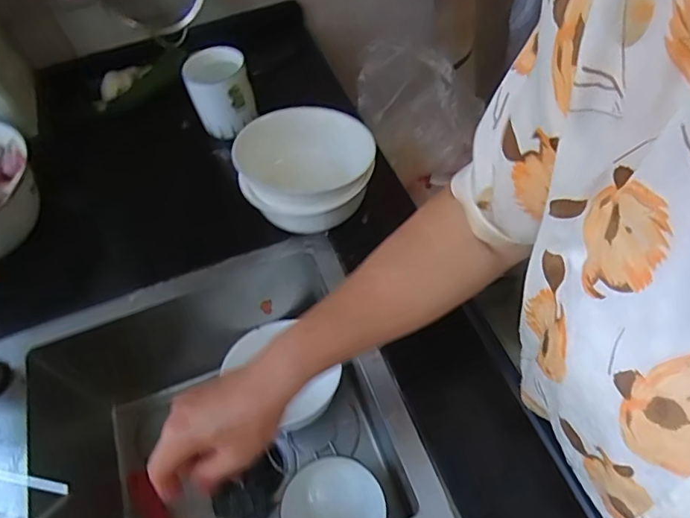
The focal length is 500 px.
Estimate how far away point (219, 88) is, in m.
0.640
